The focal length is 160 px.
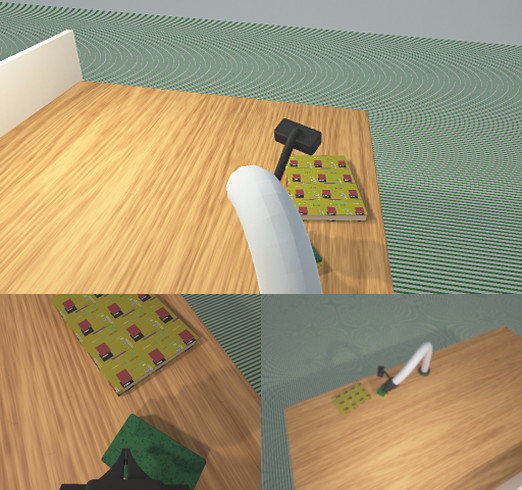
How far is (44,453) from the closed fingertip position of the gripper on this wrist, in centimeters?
12.6

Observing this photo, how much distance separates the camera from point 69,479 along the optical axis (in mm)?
209

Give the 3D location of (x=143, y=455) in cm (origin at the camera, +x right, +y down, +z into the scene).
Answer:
(1.5, 7.1, 18.6)

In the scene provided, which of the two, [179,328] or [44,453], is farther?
[179,328]

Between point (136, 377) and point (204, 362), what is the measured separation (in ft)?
0.363

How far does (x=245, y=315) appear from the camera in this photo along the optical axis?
4.039 feet

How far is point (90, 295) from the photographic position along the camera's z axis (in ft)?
0.959

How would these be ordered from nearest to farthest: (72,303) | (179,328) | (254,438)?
(254,438) < (179,328) < (72,303)

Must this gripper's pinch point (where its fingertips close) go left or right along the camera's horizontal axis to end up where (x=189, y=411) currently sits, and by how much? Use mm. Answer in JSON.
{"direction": "right", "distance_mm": 86}

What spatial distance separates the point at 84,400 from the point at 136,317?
0.158 m

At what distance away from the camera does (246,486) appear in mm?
196

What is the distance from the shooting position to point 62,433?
0.229m

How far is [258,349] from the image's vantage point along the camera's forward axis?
3.711 ft

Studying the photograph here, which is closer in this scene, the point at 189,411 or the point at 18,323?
the point at 189,411

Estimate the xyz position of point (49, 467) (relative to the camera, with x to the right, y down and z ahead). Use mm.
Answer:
(-105, 99, 215)

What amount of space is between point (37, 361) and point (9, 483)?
7.02 inches

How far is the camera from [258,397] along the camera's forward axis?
23.1cm

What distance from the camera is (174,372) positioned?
25.1 cm

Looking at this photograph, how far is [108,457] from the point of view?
18.7cm

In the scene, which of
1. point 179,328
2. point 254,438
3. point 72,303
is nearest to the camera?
point 254,438

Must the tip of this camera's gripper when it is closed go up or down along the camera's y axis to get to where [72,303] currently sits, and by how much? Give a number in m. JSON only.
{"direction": "up", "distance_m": 0.212}

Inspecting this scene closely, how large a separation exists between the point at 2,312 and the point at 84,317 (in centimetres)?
17.0

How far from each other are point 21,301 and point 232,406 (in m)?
0.414

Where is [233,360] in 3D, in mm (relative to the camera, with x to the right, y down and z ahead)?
(696, -216, 1113)

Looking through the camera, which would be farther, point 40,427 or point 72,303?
point 72,303

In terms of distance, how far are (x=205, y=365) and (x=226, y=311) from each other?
1304 mm

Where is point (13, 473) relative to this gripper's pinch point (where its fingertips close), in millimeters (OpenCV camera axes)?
(-148, 48, 50)
